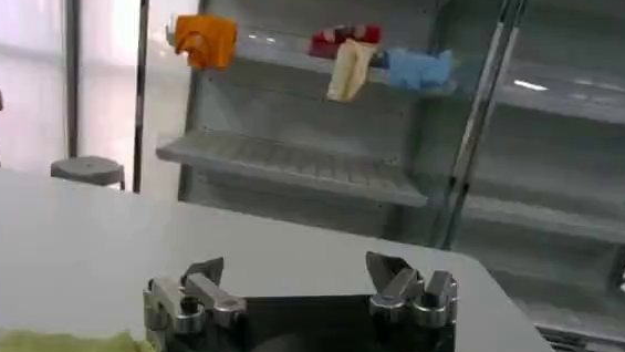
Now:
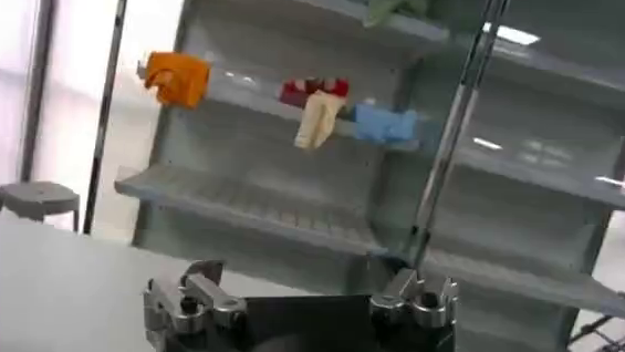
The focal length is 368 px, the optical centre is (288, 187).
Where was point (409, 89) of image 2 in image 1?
[444, 29]
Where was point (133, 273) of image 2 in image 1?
[189, 227]
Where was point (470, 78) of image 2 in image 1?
[510, 14]
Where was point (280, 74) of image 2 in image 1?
[307, 28]
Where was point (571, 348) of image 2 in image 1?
[624, 287]
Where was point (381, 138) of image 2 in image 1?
[415, 84]
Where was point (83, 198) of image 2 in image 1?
[128, 167]
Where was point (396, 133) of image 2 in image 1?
[431, 77]
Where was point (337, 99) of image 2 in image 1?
[369, 46]
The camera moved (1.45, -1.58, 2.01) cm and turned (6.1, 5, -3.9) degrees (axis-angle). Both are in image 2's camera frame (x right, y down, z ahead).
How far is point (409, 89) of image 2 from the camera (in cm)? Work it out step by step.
Same point in image 1: (444, 29)
Lens distortion: small
Without the rotation = (444, 29) rotated by (-6.1, -5, 3.9) degrees = (411, 87)
Parallax in x = 411 − 409 = 2 px, too small to triangulate
Depth ≈ 139.6 cm
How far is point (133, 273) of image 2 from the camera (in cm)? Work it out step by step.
Same point in image 1: (189, 227)
Lens distortion: small
Without the rotation = (189, 227) rotated by (-6.1, -5, 3.9) degrees = (148, 261)
Parallax in x = 148 − 133 = 15 px
Pixels from centre = 148 − 288 = -140 px
Depth = (focal length × move right − pixels from centre × move ahead) ÷ parallax = (368 × 1.45 − (-140) × 2.01) ÷ 15 = (533.6 − (-281.4)) ÷ 15 = 815 ÷ 15 = 54.3 cm
